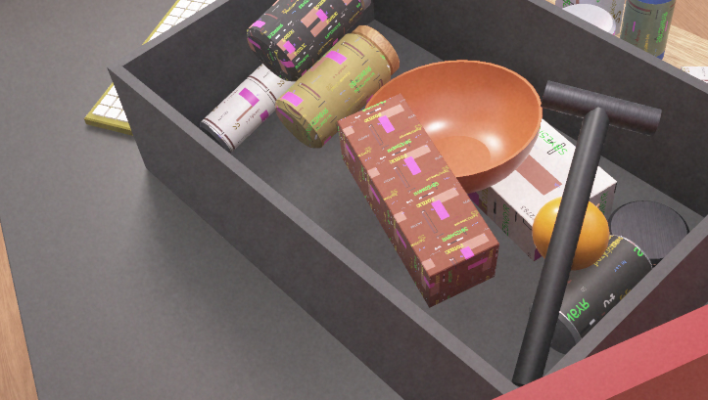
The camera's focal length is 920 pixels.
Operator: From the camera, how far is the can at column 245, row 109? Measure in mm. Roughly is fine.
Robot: From where the picture was taken, the can at column 245, row 109 is about 1116 millimeters away.
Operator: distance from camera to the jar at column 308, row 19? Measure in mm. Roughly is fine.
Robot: In this image, the depth of the jar at column 308, row 19 is roughly 996 millimeters.
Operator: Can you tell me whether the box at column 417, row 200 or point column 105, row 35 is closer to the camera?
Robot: Of the box at column 417, row 200 and point column 105, row 35, the shallower in depth is the box at column 417, row 200.
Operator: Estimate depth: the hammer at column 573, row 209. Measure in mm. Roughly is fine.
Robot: The distance between the lens and the hammer at column 573, row 209 is 853 millimeters.
